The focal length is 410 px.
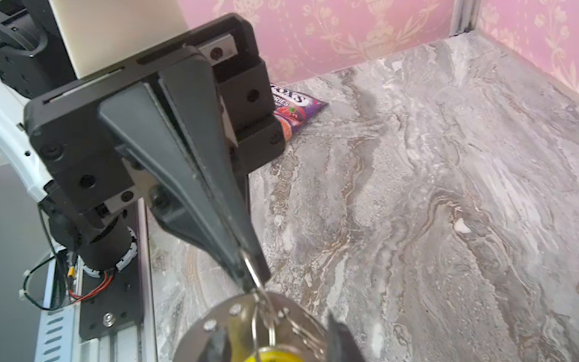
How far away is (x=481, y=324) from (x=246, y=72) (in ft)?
1.310

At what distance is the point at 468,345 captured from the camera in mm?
449

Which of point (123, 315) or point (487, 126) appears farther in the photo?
point (487, 126)

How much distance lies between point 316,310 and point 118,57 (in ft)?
1.247

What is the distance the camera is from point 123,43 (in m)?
0.163

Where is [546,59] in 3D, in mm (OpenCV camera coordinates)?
(473, -213, 738)

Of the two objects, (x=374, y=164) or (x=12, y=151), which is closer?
(x=12, y=151)

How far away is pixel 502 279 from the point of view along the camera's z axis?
0.490 metres

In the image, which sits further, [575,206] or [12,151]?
[575,206]

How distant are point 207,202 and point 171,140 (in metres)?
0.026

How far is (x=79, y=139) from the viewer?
0.154 m

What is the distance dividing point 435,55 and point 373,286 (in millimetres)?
498

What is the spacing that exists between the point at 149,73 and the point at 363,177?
48.0 cm

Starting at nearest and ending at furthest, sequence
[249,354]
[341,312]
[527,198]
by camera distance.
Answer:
[249,354] → [341,312] → [527,198]

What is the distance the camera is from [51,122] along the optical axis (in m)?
0.144

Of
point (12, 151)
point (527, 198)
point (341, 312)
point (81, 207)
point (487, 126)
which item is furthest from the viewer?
point (487, 126)

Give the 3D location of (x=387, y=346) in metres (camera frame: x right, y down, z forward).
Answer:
(0.101, 0.155, 0.454)

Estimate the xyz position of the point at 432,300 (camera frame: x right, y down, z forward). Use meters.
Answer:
(0.158, 0.119, 0.481)

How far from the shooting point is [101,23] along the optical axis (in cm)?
15.1

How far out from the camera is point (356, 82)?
0.756m

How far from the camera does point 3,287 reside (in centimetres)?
53.6

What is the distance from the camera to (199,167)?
135 mm

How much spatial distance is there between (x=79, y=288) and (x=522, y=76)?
30.28 inches
